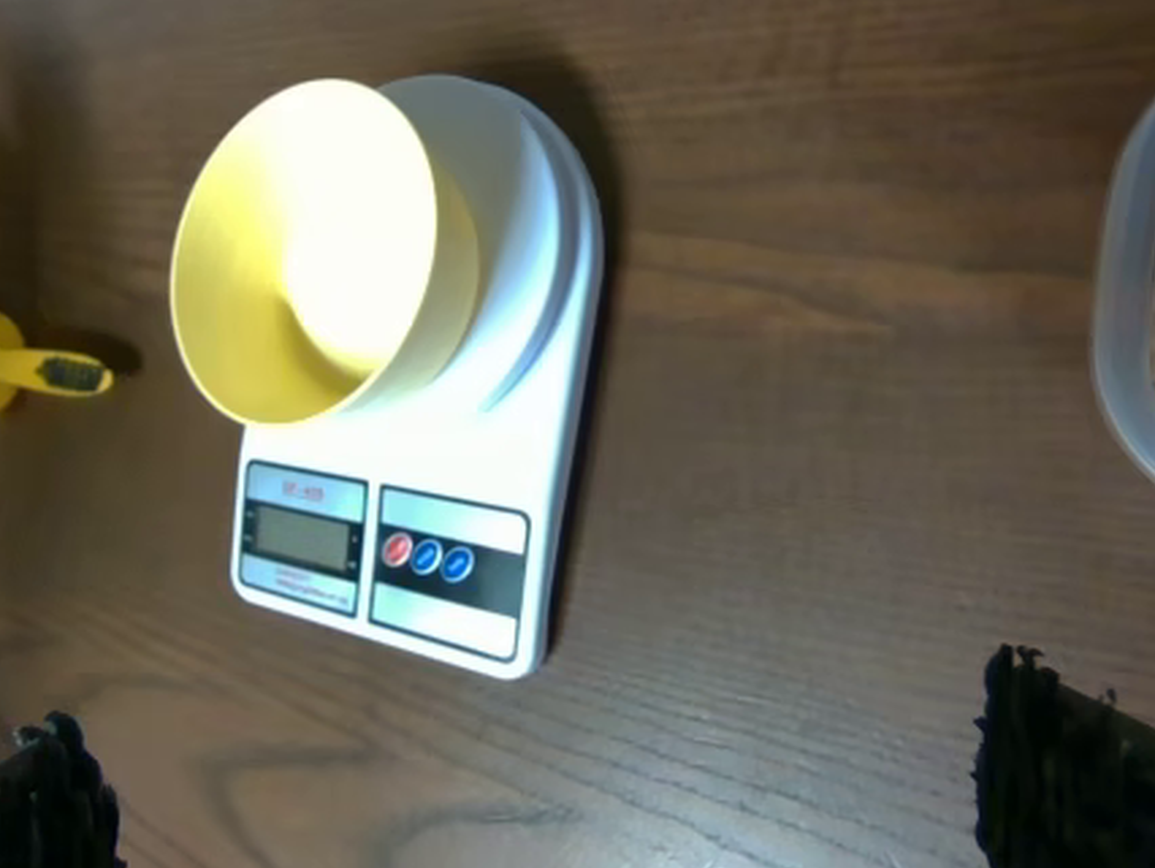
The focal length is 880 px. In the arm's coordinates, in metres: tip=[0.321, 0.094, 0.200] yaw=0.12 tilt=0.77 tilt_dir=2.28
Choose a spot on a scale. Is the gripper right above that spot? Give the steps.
Scale: at (397, 530)
Going straight down, the gripper lands at: (830, 684)
Offset right in the picture ≈ -0.153 m
Offset up in the picture ≈ 0.055 m
Picture right, in the arm's axes = (cos(yaw), sin(yaw)) = (cos(0.12), sin(0.12)) = (0.993, 0.120)
Picture up, in the arm's axes = (-sin(yaw), cos(yaw)) = (-0.120, 0.993)
Move = offset right * picture right + offset up * picture up = -0.153 * (0.993, 0.120) + 0.055 * (-0.120, 0.993) = (-0.159, 0.036) m
New position = tip + move = (0.321, 0.094) + (-0.159, 0.036) = (0.162, 0.130) m
Length of the move = sqrt((-0.159)^2 + 0.036^2) = 0.163 m
Lined up (within 0.02 m)? 0.163 >= 0.02, so no
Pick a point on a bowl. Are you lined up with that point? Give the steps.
Bowl: at (323, 253)
Going straight down, the gripper lands at: (830, 684)
Offset right in the picture ≈ -0.170 m
Offset up in the picture ≈ 0.160 m
Picture right, in the arm's axes = (cos(yaw), sin(yaw)) = (cos(0.12), sin(0.12)) = (0.993, 0.120)
Picture up, in the arm's axes = (-sin(yaw), cos(yaw)) = (-0.120, 0.993)
Move = offset right * picture right + offset up * picture up = -0.170 * (0.993, 0.120) + 0.160 * (-0.120, 0.993) = (-0.188, 0.138) m
New position = tip + move = (0.321, 0.094) + (-0.188, 0.138) = (0.133, 0.232) m
Length of the move = sqrt((-0.188)^2 + 0.138^2) = 0.233 m
Lined up (within 0.02 m)? 0.233 >= 0.02, so no
